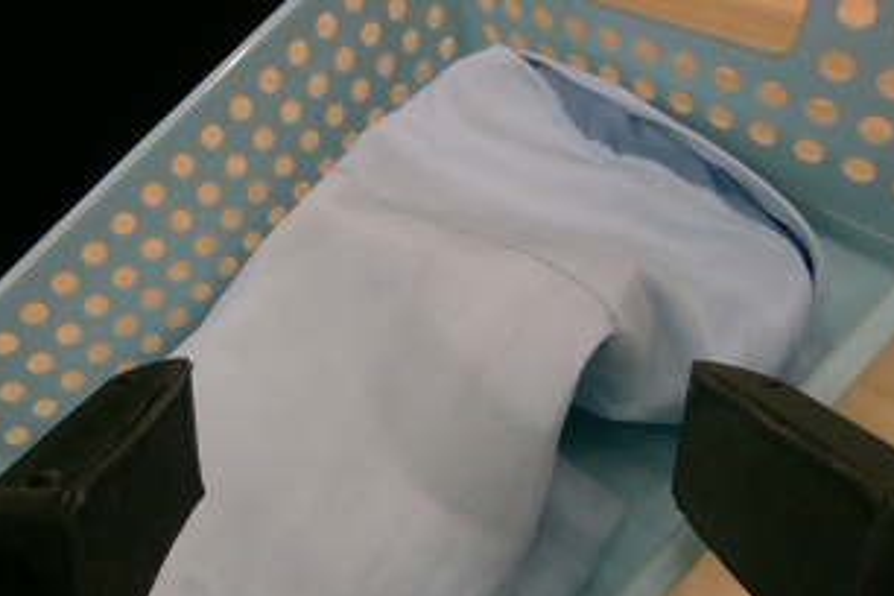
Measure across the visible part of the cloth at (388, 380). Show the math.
Real span ≈ 15.8 cm
Edge pixels: (246, 268), (606, 553)
Apparent span = sqrt((606 - 246)^2 + (553 - 268)^2) = 459 px
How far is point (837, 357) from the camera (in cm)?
11.3
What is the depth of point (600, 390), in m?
0.150
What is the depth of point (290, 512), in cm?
15.7
